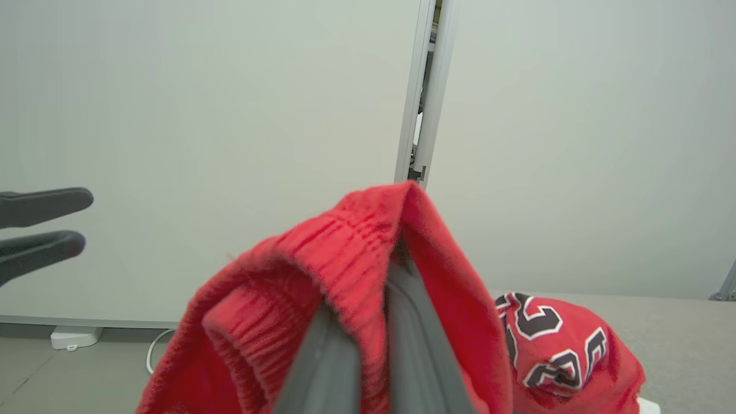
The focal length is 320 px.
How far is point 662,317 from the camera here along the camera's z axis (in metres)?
0.454

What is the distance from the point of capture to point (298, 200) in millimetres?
706

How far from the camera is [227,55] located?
0.598 m

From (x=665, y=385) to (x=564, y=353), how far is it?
0.219 m

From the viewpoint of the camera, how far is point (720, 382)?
0.331m

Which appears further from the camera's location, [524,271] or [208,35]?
[524,271]

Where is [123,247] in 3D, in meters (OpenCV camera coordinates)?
(-0.527, 0.087, 0.691)

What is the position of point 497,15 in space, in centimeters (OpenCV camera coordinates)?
(25.8, -38.0, 62.3)

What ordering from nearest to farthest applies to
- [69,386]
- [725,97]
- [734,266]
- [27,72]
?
[27,72] → [69,386] → [725,97] → [734,266]

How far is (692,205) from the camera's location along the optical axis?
2.713 feet

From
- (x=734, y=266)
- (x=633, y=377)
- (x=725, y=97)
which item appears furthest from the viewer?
(x=734, y=266)

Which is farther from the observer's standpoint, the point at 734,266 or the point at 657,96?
the point at 734,266

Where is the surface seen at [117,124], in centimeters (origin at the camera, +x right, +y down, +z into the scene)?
(-47.8, -15.8, 61.4)

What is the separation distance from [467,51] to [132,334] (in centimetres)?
104.3

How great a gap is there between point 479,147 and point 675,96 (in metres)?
0.502

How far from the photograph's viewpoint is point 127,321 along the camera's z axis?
0.749 meters

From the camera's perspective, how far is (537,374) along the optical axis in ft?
0.785

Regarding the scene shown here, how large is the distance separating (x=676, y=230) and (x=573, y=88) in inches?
21.99

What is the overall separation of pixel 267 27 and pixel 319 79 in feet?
0.421

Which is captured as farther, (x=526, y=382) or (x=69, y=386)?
(x=69, y=386)

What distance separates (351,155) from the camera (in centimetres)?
68.7

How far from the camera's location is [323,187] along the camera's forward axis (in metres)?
0.703

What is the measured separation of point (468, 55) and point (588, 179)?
0.433 metres
